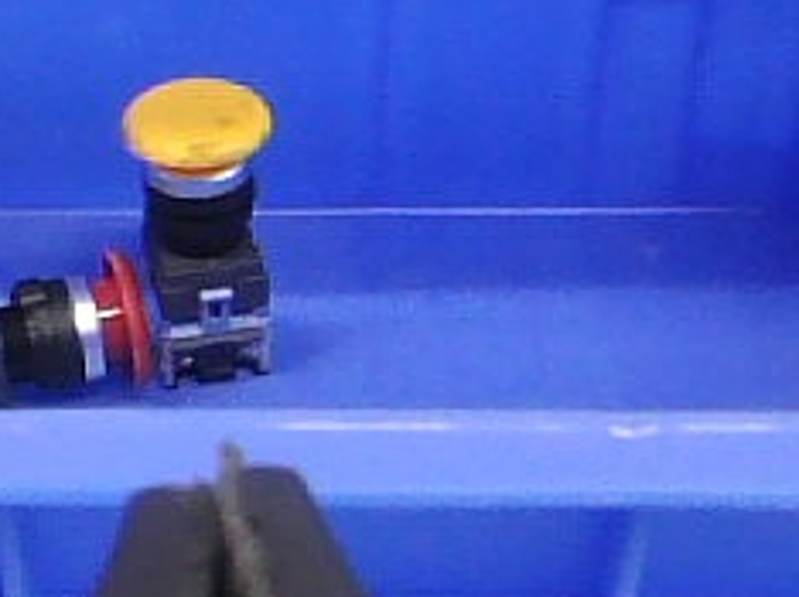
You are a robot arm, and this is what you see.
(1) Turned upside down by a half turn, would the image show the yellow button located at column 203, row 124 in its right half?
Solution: yes
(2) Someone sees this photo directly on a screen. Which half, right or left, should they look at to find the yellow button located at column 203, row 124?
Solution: left
